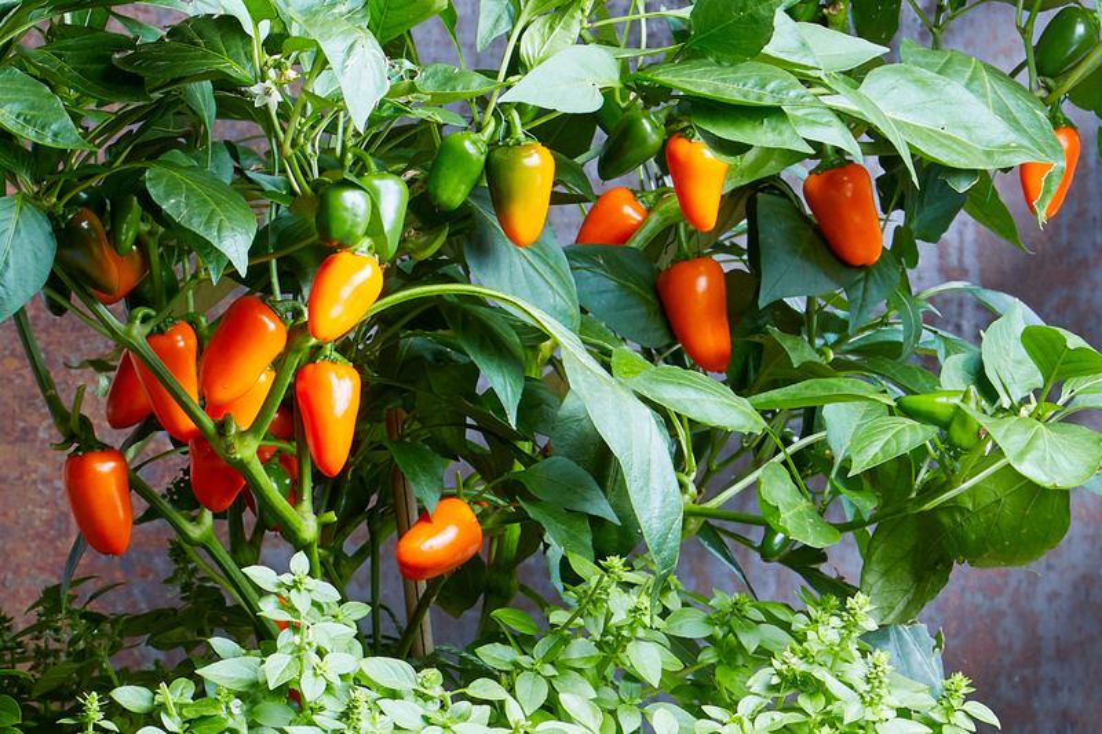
**Question:** What's the distance between the green pepper @ (386, 212) and the green leaf @ (730, 83)? Give it in inches. Format: JSON
**Answer:** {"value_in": 7.1}

**Question:** Camera-to-ripening orange pepper @ (183, 373) range? Give it in inches. Format: JSON
**Answer:** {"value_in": 39.7}

**Question:** Which has the larger distance to the camera, the green leaf @ (730, 83) or point (934, 212)? Format: JSON
**Answer:** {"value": "point (934, 212)"}

**Question:** Compute the depth of the green pepper @ (386, 212) in camera coordinates. Give it in inches. Format: JSON
**Answer:** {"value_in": 37.0}

**Question:** Tell me how far into the scene point (347, 64) sits, measured from the camera. Give it in inches. Format: JSON
**Answer:** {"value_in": 33.3}

